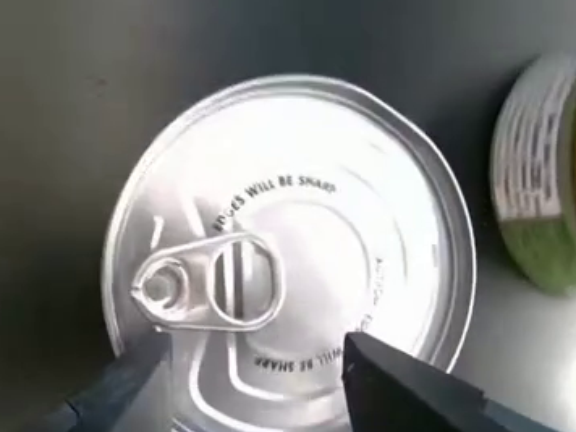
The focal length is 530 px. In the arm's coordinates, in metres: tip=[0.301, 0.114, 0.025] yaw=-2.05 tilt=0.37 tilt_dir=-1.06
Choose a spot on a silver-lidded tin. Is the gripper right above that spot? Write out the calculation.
Silver-lidded tin: pixel (290, 274)
Where the gripper would land: (264, 351)
Offset right in the image: about 0.005 m
Offset up in the image: about 0.016 m
Image right, in the arm's axes = (cos(yaw), sin(yaw)) = (cos(-2.05), sin(-2.05)) = (-0.461, -0.887)
Image up, in the arm's axes = (-sin(yaw), cos(yaw)) = (0.887, -0.461)
Move = offset right * image right + offset up * image up = 0.005 * (-0.461, -0.887) + 0.016 * (0.887, -0.461) = (0.012, -0.012) m
New position = tip + move = (0.301, 0.114) + (0.012, -0.012) = (0.313, 0.102) m
Length of the move = sqrt(0.012^2 + (-0.012)^2) = 0.017 m
Lined up (within 0.02 m)? 0.017 < 0.02, so yes
